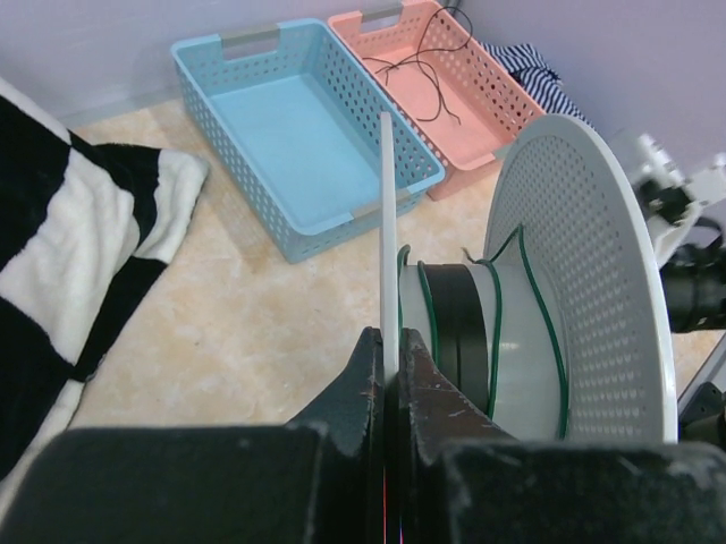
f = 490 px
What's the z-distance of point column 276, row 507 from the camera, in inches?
1.2
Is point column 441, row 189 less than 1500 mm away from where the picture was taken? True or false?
true
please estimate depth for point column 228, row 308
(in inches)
20.8
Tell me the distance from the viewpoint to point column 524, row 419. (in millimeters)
159
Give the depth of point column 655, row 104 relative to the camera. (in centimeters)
72.6
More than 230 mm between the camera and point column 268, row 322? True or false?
true
